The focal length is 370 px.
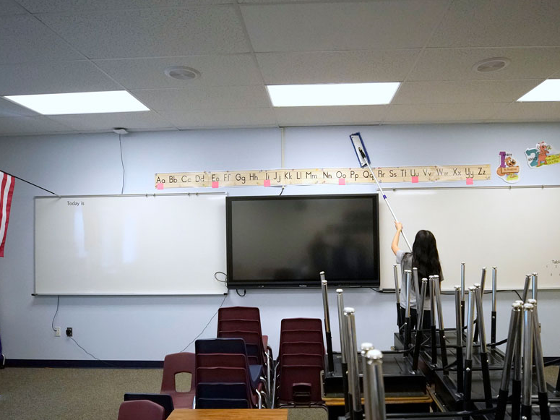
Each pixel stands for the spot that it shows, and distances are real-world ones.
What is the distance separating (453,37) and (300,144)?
227 cm

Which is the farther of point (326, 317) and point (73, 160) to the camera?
point (73, 160)

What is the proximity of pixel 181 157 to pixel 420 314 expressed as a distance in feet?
11.6

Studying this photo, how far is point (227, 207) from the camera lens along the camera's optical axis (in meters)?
4.29

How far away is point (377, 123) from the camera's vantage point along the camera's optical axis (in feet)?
13.8

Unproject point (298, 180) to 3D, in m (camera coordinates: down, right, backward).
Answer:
(-0.35, 0.22, -4.31)

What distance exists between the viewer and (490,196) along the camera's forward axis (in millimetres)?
4080

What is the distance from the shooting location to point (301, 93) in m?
3.41

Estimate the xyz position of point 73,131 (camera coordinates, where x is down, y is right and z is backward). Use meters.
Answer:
(-0.93, -2.46, -4.59)

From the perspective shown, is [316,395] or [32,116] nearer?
[316,395]

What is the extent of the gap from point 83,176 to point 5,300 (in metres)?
1.79

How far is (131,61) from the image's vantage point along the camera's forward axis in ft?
8.75

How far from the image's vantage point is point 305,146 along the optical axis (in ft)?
14.2

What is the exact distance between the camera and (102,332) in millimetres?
4518

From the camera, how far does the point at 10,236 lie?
4.73 metres

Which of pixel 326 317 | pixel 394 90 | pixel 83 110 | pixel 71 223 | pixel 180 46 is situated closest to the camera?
pixel 326 317

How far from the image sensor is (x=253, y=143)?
4.42 metres

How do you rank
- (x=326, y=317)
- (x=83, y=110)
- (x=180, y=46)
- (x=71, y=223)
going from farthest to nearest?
(x=71, y=223), (x=83, y=110), (x=180, y=46), (x=326, y=317)

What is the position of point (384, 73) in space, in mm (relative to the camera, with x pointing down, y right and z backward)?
(-1054, 814, -2803)

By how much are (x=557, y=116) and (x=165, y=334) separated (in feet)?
16.6

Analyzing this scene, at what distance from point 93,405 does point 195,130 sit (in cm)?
303

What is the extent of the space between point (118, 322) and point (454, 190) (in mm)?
4253

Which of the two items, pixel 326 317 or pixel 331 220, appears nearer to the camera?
pixel 326 317
